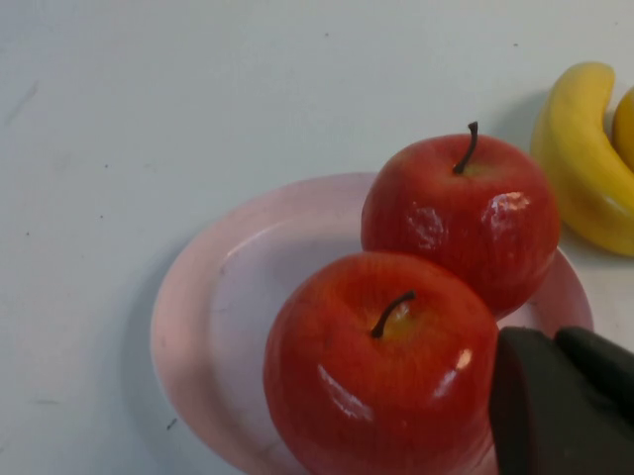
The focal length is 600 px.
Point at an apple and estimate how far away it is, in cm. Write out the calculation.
Position in the image: (463, 202)
Edge pixels: (383, 167), (554, 254)
Size in pixels = sqrt((554 - 383)^2 + (254 - 167)^2) = 192 px
True size: about 7.4 cm
Depth = focal length * true size / size in pixels = 600 * 7.4 / 192 = 23.1 cm
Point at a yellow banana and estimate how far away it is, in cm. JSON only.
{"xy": [590, 180], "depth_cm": 29.0}
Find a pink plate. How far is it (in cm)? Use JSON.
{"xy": [225, 289], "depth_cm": 29.2}
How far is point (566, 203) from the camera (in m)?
0.302
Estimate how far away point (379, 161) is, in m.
0.371
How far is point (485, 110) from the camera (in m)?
0.409
